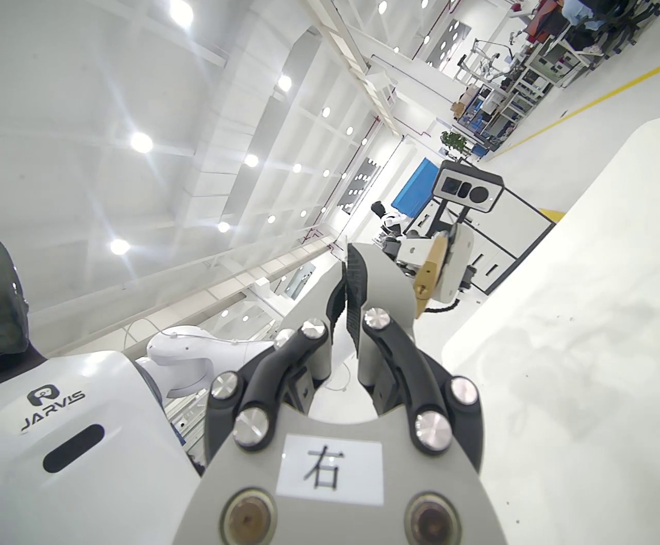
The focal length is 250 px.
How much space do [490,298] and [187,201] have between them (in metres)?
3.56

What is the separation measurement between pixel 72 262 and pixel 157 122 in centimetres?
179.8

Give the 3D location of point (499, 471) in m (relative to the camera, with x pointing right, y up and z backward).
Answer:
(0.192, -0.244, -0.259)

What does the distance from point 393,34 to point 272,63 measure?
2.75m

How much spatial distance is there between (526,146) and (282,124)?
12.387ft

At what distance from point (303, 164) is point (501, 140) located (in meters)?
4.08

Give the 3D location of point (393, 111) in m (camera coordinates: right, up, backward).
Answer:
(1.428, 3.449, -5.612)

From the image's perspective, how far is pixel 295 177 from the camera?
4.79 meters

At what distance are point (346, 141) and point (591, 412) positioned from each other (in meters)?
5.99

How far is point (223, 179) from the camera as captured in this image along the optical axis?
3368 millimetres

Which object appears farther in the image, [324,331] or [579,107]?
[579,107]

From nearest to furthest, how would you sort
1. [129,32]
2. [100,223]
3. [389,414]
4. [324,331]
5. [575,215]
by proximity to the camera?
[389,414]
[324,331]
[575,215]
[129,32]
[100,223]

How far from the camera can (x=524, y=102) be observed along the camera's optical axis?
431.4 centimetres

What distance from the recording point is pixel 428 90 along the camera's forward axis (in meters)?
4.11

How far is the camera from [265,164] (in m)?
3.88

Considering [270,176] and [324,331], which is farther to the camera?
[270,176]

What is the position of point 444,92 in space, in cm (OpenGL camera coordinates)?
(191.3, 285.9, -404.9)

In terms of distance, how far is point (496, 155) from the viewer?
15.874 ft

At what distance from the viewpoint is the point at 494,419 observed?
0.32 meters

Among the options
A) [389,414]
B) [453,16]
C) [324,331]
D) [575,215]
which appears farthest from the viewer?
[453,16]

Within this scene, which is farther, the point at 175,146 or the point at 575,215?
the point at 175,146

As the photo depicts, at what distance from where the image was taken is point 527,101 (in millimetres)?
4244

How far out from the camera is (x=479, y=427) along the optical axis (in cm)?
6.1
